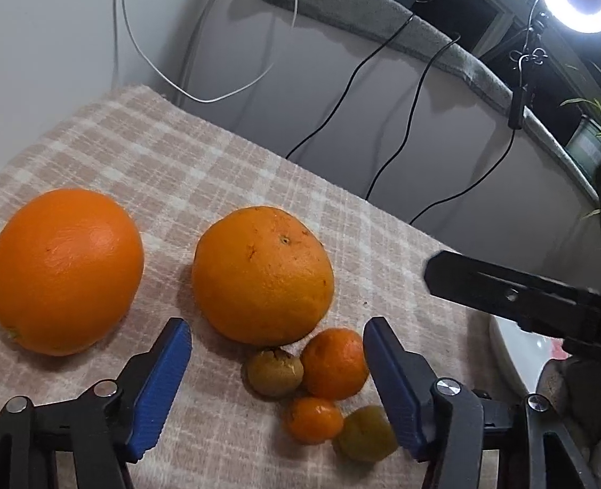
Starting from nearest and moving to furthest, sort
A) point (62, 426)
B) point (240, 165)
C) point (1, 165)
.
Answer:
1. point (62, 426)
2. point (1, 165)
3. point (240, 165)

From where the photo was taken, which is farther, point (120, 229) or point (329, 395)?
point (329, 395)

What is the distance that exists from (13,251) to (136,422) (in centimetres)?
7.5

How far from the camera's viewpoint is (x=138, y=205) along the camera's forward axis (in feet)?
0.61

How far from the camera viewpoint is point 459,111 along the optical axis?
41.7 centimetres

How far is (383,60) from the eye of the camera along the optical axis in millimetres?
385

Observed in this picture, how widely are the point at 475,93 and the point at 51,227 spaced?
1.632 ft

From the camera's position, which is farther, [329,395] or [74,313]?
[329,395]

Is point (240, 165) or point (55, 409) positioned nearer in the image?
point (55, 409)

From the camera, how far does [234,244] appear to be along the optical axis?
141 millimetres

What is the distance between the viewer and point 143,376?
0.08 meters

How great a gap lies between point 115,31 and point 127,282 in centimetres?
23.1

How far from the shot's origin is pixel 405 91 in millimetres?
410

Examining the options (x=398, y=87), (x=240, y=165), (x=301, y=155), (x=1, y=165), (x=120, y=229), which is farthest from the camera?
(x=301, y=155)

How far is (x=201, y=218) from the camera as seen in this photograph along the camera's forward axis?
20.7cm

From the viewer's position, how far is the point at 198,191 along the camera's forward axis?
0.22 meters

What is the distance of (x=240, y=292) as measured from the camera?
0.440 ft

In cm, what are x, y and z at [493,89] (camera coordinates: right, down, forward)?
(28.4, -22.0, 37.9)

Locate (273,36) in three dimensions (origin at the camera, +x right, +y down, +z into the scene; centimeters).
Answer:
(-3.3, -27.9, 37.6)

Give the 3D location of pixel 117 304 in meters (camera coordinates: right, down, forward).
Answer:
(-0.072, 0.024, 0.114)

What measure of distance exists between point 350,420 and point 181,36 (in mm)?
448

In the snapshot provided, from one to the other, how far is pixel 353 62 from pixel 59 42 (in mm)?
359

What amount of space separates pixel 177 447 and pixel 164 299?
76mm
